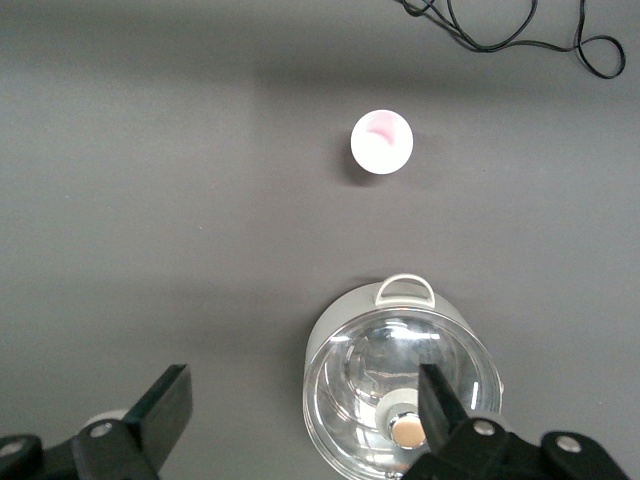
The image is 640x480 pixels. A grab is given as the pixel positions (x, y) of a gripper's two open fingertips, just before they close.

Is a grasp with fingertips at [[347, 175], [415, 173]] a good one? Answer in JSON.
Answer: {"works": false, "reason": "slips"}

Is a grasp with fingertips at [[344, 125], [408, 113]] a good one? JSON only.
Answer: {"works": true}

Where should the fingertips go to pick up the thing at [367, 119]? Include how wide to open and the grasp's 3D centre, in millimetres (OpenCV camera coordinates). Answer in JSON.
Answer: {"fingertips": [[345, 140], [413, 135]], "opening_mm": 88, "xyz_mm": [73, -134, 502]}

